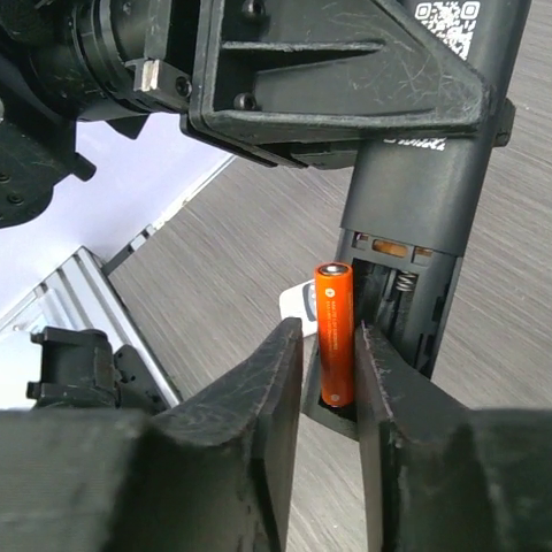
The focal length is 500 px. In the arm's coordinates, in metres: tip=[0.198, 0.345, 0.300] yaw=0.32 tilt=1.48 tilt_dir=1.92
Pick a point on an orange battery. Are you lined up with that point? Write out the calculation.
Orange battery: at (332, 275)
Where the gripper would land if it went straight down: (327, 333)
Offset right in the picture ≈ 0.010 m
Offset up in the picture ≈ 0.006 m
Picture right, in the arm's axes = (cos(yaw), sin(yaw)) = (cos(0.32), sin(0.32)) = (0.949, 0.315)
Picture up, in the arm's axes = (-sin(yaw), cos(yaw)) = (-0.315, 0.949)
Move = offset right × picture right + offset up × picture up = 0.010 × (0.949, 0.315) + 0.006 × (-0.315, 0.949) = (0.008, 0.009) m
Goal = tip + move = (0.198, 0.345) + (0.008, 0.009) = (0.206, 0.354) m
Distance to move = √(0.008² + 0.009²) = 0.012 m
Lined up (within 0.02 m)? 0.012 < 0.02, so yes
